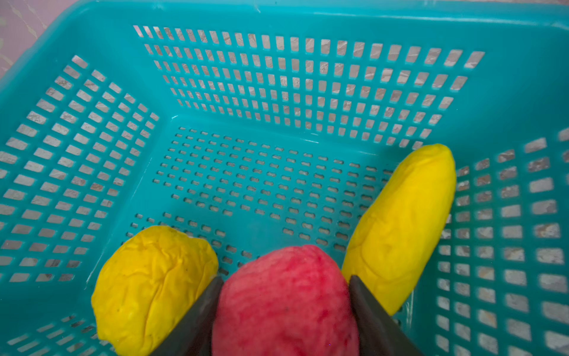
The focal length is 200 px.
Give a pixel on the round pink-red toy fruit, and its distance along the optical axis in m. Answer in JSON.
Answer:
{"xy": [286, 308], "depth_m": 0.080}

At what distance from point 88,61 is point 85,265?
0.169 m

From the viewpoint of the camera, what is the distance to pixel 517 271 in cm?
10.1

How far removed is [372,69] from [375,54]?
1.2 centimetres

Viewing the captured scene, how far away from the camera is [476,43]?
10.3cm

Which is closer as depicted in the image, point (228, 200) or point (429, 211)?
point (429, 211)

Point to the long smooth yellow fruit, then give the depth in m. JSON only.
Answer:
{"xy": [400, 227], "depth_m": 0.123}

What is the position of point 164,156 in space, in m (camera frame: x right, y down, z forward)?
(-0.136, -0.018, 0.223)

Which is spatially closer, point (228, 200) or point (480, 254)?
point (480, 254)

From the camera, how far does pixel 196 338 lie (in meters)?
0.066

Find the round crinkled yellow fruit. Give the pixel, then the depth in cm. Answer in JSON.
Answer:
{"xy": [153, 287], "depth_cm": 11.7}

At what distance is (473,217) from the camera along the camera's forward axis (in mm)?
127

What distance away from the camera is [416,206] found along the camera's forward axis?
0.126 meters

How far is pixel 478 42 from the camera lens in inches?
4.03

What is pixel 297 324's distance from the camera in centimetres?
7.7

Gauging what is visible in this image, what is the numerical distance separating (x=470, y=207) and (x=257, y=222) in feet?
0.515

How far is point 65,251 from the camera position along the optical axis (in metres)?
0.172

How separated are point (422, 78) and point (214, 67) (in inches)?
6.21

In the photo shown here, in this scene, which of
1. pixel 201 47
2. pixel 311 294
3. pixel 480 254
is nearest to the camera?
pixel 311 294

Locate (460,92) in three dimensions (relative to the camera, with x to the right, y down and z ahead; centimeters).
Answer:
(10.8, -4.7, 12.4)
